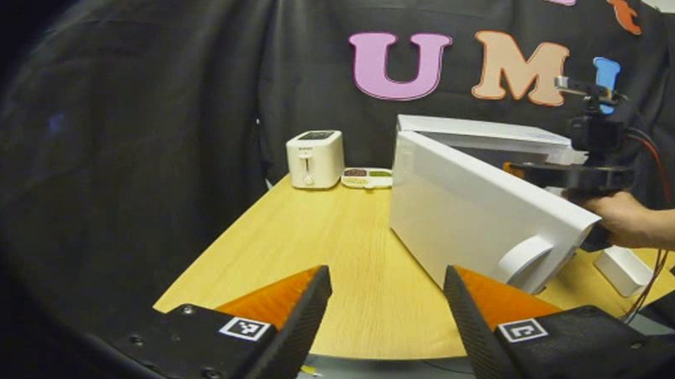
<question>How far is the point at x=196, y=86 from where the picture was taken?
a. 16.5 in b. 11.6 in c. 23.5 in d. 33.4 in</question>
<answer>c. 23.5 in</answer>
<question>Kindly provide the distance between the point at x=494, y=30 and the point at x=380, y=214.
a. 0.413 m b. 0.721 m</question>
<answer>b. 0.721 m</answer>
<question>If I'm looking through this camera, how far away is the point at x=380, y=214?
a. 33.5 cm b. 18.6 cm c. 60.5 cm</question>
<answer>c. 60.5 cm</answer>
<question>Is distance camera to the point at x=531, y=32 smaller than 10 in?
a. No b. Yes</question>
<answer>a. No</answer>
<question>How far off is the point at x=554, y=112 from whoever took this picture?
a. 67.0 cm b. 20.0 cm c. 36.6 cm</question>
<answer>a. 67.0 cm</answer>
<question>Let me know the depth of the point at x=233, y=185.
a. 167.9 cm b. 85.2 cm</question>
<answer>b. 85.2 cm</answer>
